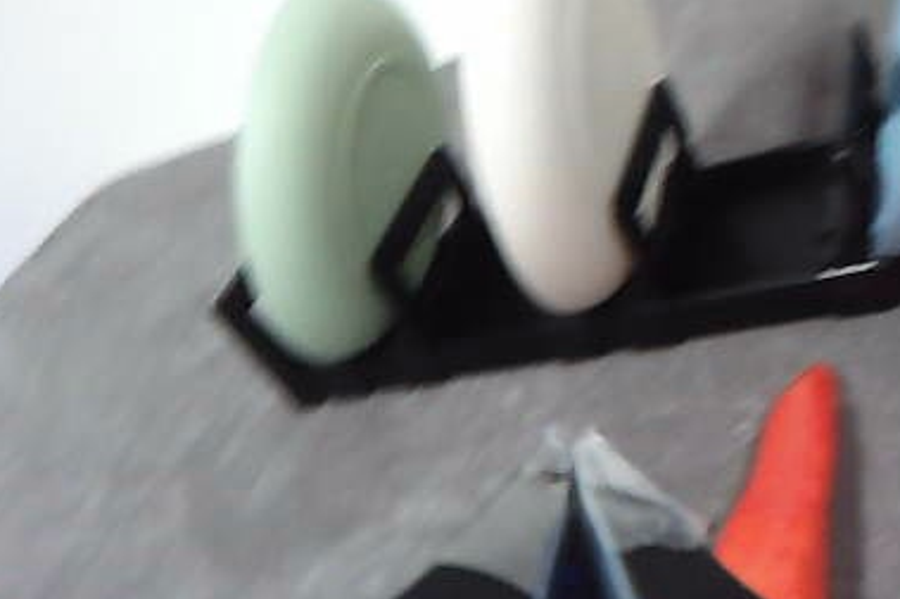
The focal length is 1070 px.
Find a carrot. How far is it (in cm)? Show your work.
Position in the image: (775, 536)
Edge pixels: (736, 500), (829, 504)
Size in pixels = √((829 − 736)² + (504 − 500)²) = 93 px
True size ≈ 3.1 cm
Distance from the camera = focal length × true size / size in pixels = 1070 × 3.1 / 93 = 35.7 cm
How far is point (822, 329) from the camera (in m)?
0.449
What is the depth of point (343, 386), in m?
0.566
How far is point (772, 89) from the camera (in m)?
0.618
